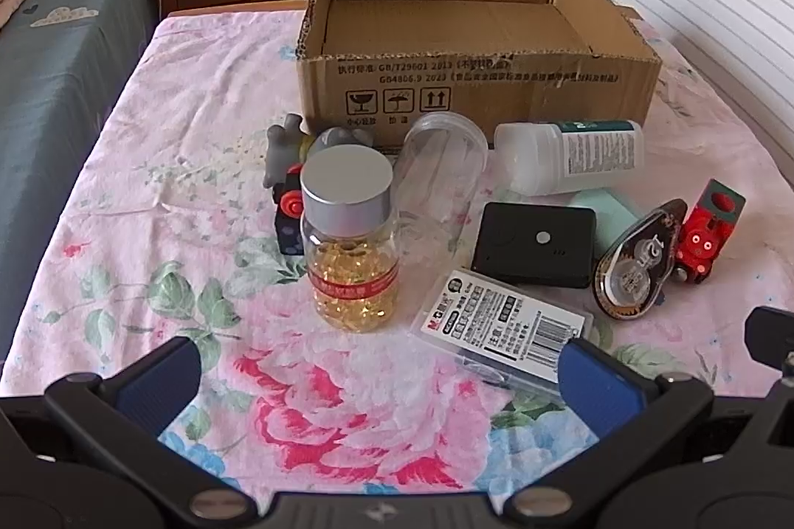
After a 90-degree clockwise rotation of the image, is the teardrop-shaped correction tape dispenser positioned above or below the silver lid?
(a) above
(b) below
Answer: b
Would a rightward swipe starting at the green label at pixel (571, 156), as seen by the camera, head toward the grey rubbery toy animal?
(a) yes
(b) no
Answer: b
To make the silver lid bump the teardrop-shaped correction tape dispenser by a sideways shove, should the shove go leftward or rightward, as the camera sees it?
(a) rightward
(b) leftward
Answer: a
